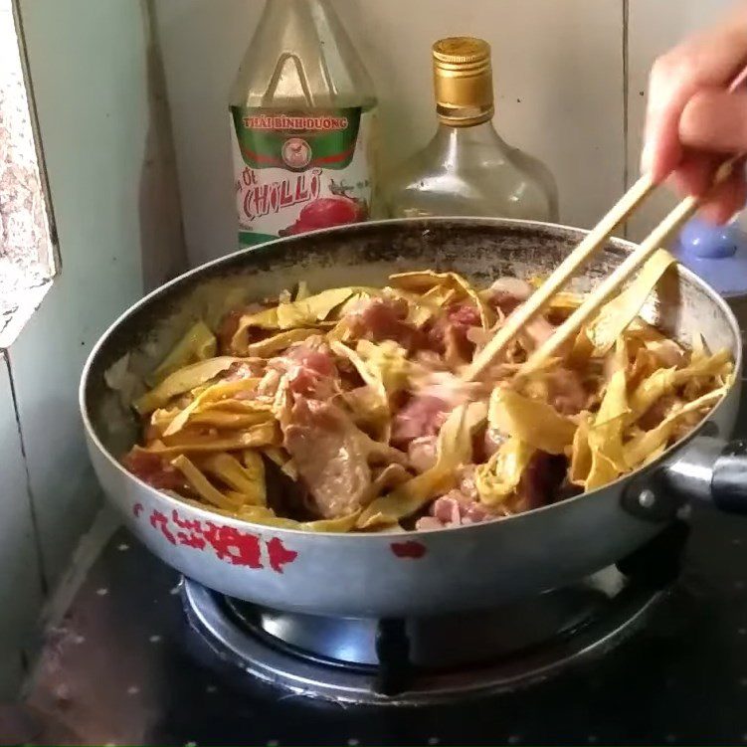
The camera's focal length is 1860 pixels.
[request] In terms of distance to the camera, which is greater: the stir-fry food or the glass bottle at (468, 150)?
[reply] The glass bottle
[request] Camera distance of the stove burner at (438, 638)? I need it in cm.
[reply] 73.9 centimeters
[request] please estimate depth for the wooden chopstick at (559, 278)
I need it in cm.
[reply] 78.9 centimeters
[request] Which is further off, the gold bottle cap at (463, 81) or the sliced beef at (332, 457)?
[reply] The gold bottle cap
